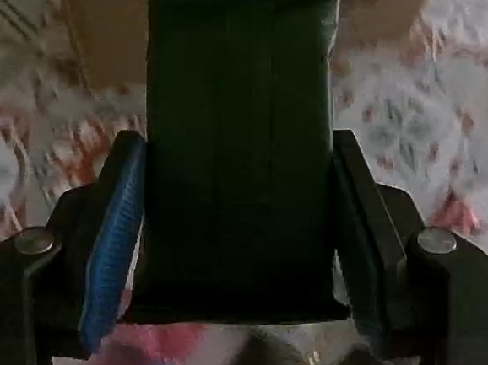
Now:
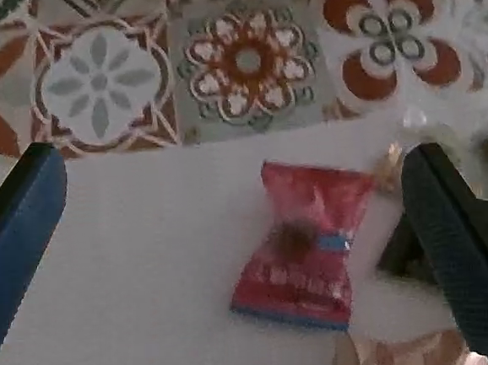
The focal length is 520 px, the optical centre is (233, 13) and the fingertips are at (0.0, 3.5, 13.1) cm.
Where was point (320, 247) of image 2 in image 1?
out of view
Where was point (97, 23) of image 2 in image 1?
out of view
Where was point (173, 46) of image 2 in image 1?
[34, 144]
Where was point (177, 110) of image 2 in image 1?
[29, 211]
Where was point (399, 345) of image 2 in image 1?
out of view
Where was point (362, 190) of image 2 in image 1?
[196, 323]
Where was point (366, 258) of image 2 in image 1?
out of view
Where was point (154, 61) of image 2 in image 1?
[14, 158]
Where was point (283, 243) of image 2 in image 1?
[109, 364]
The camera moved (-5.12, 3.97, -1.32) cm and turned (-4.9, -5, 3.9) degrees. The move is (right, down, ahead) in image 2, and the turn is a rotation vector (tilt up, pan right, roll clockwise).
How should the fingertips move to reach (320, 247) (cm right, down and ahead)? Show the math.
Match in image 1: out of view, so can't triangulate
Estimated depth ~ 21.9 cm
Right of the camera ~ 4.0 cm
Down from the camera ~ 10.7 cm
Offset = (right, down, depth) - fingertips = (4.0, 10.7, 21.9) - (0.0, 3.5, 13.1) = (4.0, 7.2, 8.8) cm
Would the fingertips close on that exact spot? no
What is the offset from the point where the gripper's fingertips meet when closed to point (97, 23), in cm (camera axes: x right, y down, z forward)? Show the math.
Match in image 1: out of view, so can't triangulate
Estimated depth ~ 32.7 cm
Right of the camera ~ -8.8 cm
Down from the camera ~ 0.6 cm
Offset = (right, down, depth) - fingertips = (-8.8, 0.6, 32.7) - (0.0, 3.5, 13.1) = (-8.8, -2.9, 19.6) cm
Would the fingertips close on that exact spot? no
